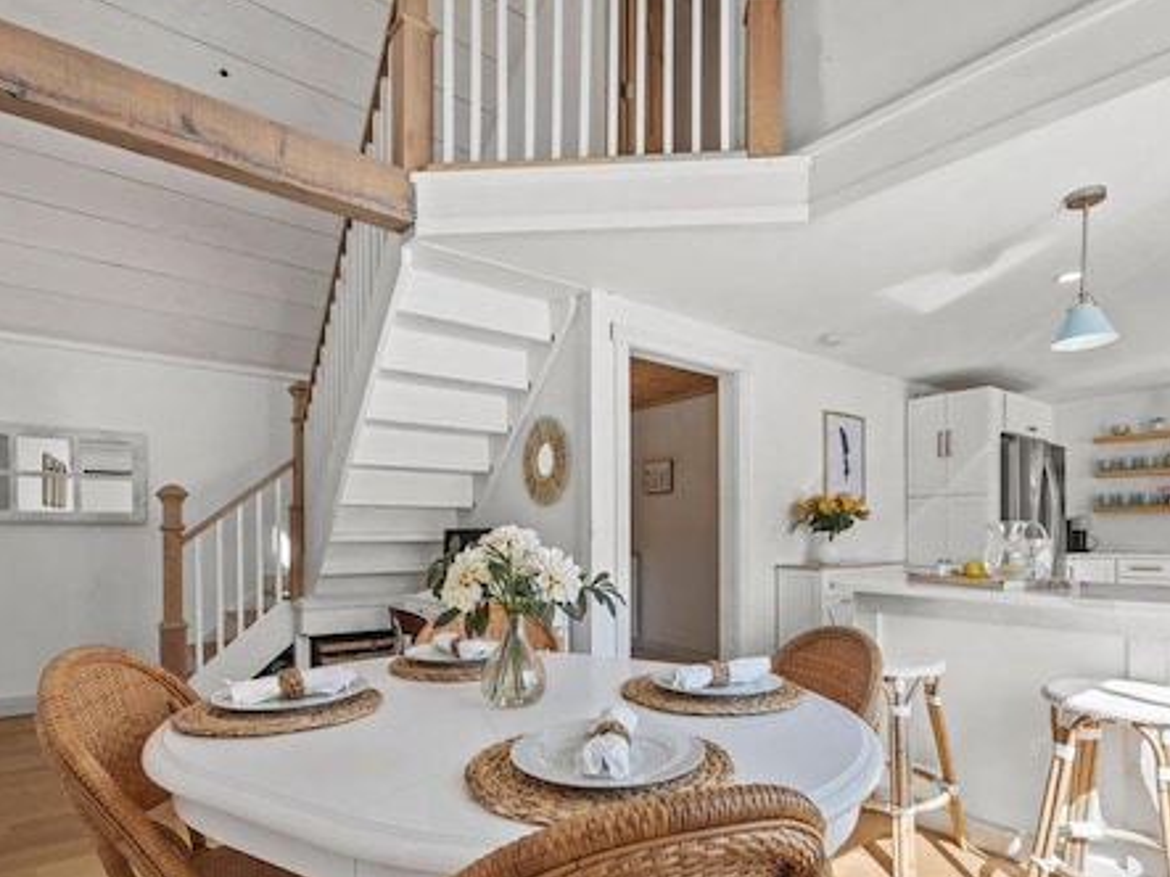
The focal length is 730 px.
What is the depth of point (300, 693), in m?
1.405
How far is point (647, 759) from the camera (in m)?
1.041
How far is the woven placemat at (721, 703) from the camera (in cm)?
139.7
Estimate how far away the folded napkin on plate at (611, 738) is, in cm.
96.0
